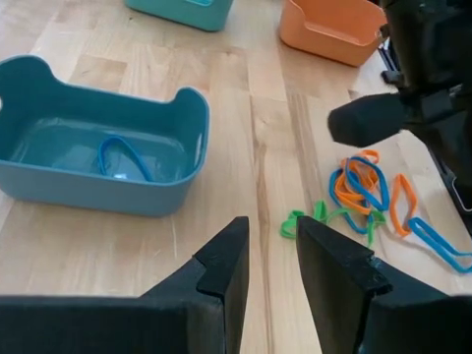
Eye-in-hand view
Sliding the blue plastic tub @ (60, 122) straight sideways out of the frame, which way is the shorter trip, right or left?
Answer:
left
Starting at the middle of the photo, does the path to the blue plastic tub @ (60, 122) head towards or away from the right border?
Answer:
away from
